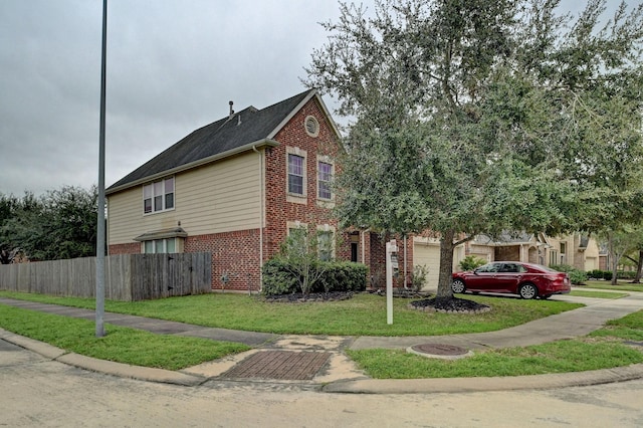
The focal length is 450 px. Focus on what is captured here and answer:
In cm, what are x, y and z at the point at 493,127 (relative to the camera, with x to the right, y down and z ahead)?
(388, -196, 1010)

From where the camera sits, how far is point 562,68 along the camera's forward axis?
10.9 m

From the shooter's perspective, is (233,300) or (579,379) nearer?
(579,379)

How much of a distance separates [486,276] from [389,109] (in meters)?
10.4

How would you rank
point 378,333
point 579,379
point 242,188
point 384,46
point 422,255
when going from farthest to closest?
point 422,255 > point 242,188 > point 384,46 > point 378,333 > point 579,379

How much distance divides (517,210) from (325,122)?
12.1 metres

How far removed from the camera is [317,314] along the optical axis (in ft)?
37.7

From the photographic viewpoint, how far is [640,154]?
362 inches

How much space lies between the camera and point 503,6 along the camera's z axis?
37.2ft

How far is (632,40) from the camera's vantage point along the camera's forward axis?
35.0 ft

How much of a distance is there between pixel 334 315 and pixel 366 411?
6.50 meters

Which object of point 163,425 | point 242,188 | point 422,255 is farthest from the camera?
point 422,255

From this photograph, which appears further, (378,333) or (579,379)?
(378,333)

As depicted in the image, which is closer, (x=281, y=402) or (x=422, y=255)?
(x=281, y=402)

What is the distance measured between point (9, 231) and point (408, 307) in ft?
121

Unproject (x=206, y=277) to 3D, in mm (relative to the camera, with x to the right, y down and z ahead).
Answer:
(-4697, 2605, 18297)

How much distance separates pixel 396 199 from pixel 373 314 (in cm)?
324

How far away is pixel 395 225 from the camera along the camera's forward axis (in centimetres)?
1061

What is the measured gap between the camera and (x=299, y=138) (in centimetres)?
1838

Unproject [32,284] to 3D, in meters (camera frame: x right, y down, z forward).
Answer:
(-15.35, 3.76, 23.81)

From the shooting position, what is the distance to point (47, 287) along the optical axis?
22.0m

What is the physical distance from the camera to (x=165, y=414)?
4754 millimetres

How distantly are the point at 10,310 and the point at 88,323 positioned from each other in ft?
18.4
